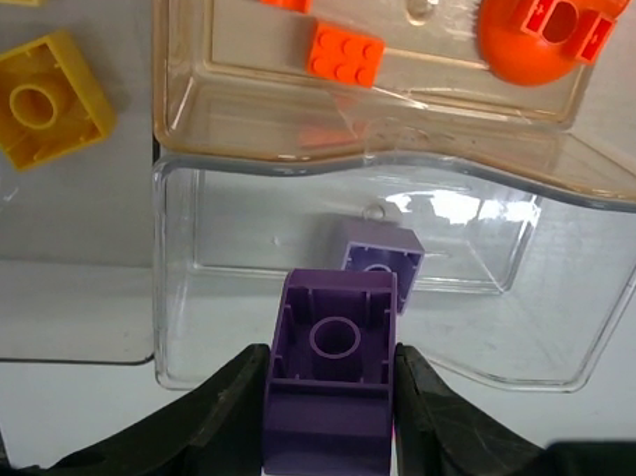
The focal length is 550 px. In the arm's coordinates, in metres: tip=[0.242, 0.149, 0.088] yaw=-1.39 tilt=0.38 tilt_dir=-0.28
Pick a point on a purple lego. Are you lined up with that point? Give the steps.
Purple lego: pixel (329, 385)
Going straight down, the gripper lands at: (328, 356)
Gap right in the image: about -0.002 m
Gap up in the image: about 0.005 m (measured parallel to the ground, though from here the point appears below the landing spot)
Image right, in the arm's axes = (cos(yaw), sin(yaw)) = (cos(-1.39), sin(-1.39)) = (0.180, -0.984)
Image up, in the arm's axes = (-sin(yaw), cos(yaw)) = (0.984, 0.180)
Move = gap right * image right + gap up * image up = -0.002 * (0.180, -0.984) + 0.005 * (0.984, 0.180) = (0.005, 0.003) m
Goal = tip + move = (0.242, 0.149) + (0.005, 0.003) = (0.247, 0.152) m
Length of the move = sqrt(0.005^2 + 0.003^2) = 0.006 m
Lined up (within 0.02 m)? 0.006 < 0.02, so yes
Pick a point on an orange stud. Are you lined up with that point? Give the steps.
Orange stud: pixel (344, 57)
Going straight down, the gripper lands at: (328, 356)
Gap right in the image: about 0.018 m
Gap up in the image: about 0.066 m
Image right, in the arm's axes = (cos(yaw), sin(yaw)) = (cos(-1.39), sin(-1.39)) = (0.180, -0.984)
Image up, in the arm's axes = (-sin(yaw), cos(yaw)) = (0.984, 0.180)
Move = gap right * image right + gap up * image up = 0.018 * (0.180, -0.984) + 0.066 * (0.984, 0.180) = (0.068, -0.006) m
Goal = tip + move = (0.242, 0.149) + (0.068, -0.006) = (0.310, 0.143) m
Length of the move = sqrt(0.068^2 + (-0.006)^2) = 0.068 m
Lined up (within 0.02 m)? 0.068 >= 0.02, so no
